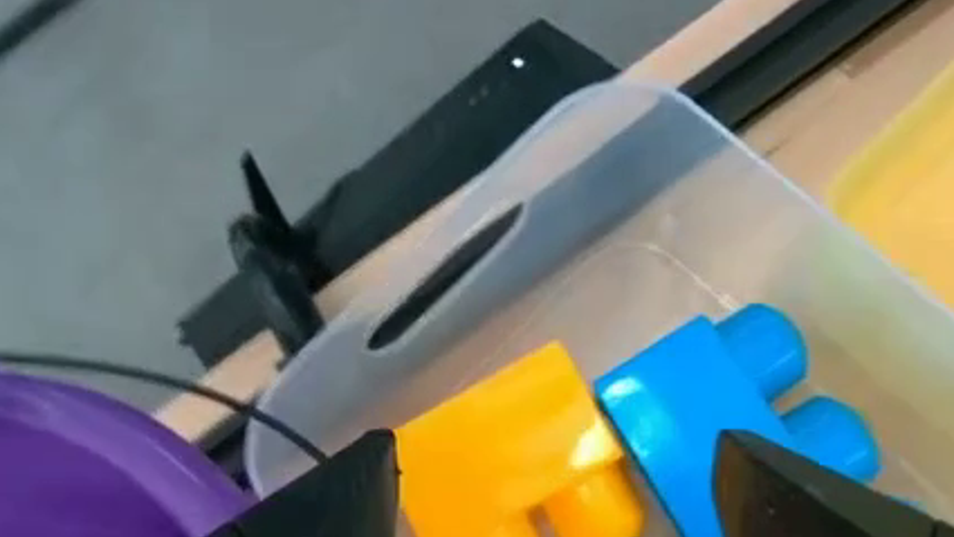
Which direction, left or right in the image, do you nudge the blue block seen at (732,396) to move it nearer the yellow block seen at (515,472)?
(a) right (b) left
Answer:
b
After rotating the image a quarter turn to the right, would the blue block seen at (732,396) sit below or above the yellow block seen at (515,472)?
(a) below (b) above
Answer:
a
